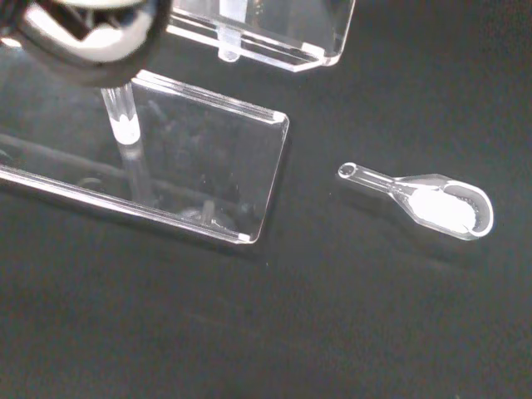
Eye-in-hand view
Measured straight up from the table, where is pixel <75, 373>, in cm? 0.0 cm
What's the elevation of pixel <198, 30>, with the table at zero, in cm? 17.8 cm
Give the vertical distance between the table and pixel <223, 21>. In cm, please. 18.1 cm
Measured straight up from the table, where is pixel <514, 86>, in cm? 0.0 cm
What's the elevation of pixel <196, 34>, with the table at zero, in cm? 17.7 cm
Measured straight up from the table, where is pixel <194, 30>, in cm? 17.8 cm
